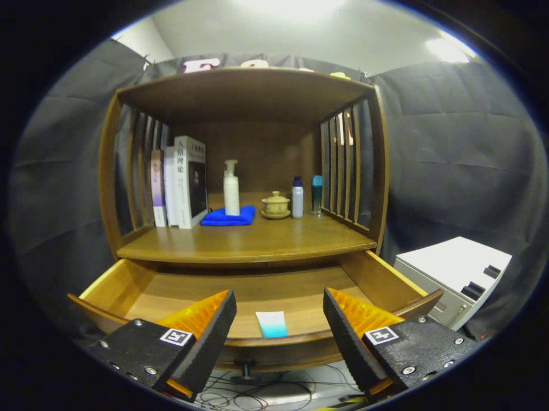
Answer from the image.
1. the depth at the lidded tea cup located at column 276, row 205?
about 53 cm
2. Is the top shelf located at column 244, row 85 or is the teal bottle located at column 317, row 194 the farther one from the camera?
the teal bottle
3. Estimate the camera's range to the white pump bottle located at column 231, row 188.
about 51 cm
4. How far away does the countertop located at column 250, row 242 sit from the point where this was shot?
about 36 cm
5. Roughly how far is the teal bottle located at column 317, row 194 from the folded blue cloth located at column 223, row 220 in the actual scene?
about 29 cm
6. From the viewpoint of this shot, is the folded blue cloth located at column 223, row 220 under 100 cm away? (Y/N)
Y
